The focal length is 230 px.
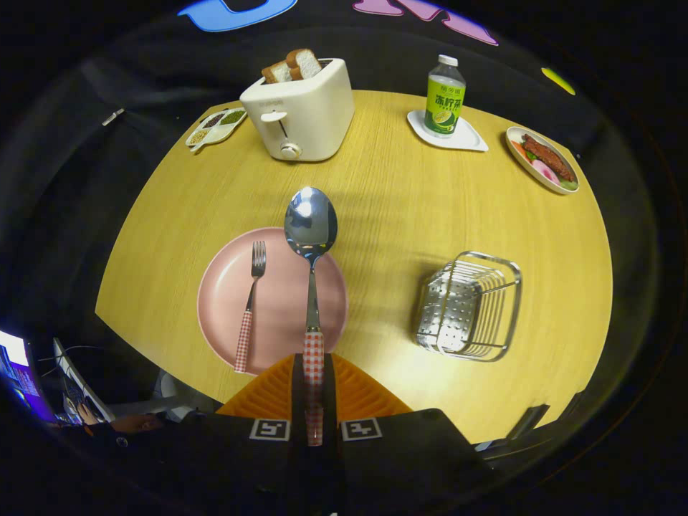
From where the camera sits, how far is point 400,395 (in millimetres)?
228

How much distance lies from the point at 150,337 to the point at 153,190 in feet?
1.31

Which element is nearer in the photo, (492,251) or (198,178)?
(492,251)

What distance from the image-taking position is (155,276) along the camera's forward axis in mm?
326

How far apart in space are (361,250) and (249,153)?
1.083 feet

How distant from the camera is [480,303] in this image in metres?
0.25

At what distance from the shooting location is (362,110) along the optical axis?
0.43 m

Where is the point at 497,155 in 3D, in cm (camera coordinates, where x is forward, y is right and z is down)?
(33.4, 29.8, -22.5)

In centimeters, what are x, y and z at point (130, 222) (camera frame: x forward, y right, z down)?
(38.8, -51.0, -10.9)

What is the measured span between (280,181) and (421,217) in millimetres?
231

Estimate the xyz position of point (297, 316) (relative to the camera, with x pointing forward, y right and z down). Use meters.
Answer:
(0.271, -0.055, 0.081)

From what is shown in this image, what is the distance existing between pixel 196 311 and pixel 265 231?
0.572 feet

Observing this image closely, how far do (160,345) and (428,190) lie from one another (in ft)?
1.67

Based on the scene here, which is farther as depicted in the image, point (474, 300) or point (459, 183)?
point (459, 183)

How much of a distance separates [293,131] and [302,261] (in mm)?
215

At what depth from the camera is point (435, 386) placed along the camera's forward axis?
22.7 cm

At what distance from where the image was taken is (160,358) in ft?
0.87

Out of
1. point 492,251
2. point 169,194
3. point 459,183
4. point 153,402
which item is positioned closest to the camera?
point 492,251

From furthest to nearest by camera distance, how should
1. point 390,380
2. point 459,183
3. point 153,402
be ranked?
1. point 153,402
2. point 459,183
3. point 390,380

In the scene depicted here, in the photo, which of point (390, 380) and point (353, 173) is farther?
point (353, 173)

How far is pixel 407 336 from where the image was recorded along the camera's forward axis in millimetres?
255

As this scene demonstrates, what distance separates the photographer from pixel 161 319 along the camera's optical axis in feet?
0.96

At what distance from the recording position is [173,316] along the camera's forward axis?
0.29 metres
